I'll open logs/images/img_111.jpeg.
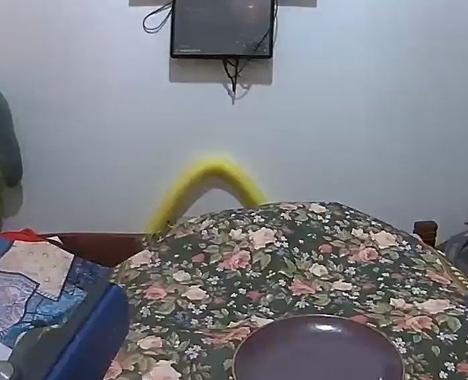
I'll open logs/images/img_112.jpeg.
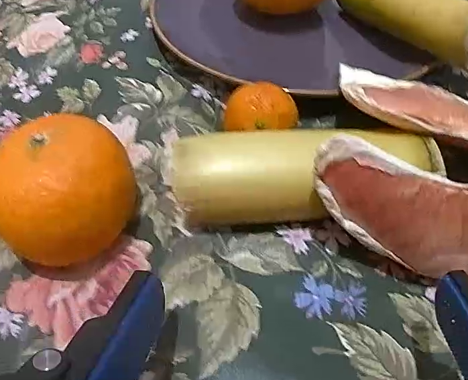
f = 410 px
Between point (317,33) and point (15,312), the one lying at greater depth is point (317,33).
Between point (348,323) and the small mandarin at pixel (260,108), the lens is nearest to point (348,323).
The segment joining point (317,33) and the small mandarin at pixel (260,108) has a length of 10 centimeters.
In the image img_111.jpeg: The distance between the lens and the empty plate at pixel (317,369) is 44 centimeters.
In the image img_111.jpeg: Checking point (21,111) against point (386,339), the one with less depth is point (386,339).
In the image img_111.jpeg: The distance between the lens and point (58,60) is 156 centimeters.
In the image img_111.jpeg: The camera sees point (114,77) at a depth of 159 centimeters.
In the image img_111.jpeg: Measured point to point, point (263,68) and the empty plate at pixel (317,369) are 134 centimeters apart.
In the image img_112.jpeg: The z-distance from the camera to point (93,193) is 14 centimeters.
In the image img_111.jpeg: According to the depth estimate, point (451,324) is 50 centimeters from the camera.
